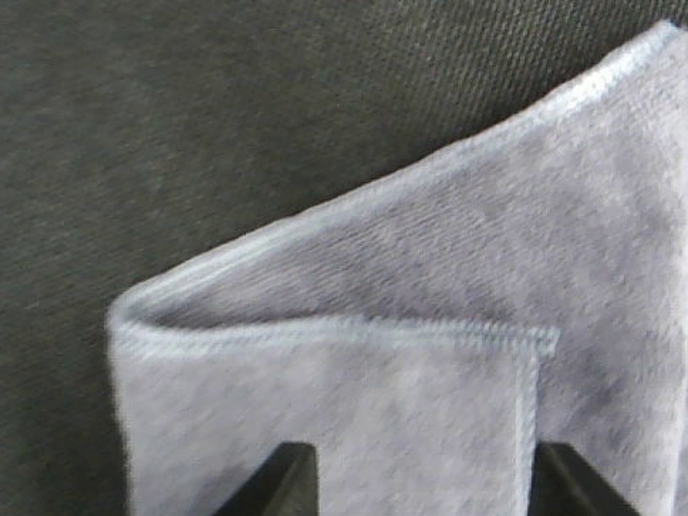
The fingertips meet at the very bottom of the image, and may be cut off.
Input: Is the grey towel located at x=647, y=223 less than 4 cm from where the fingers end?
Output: No
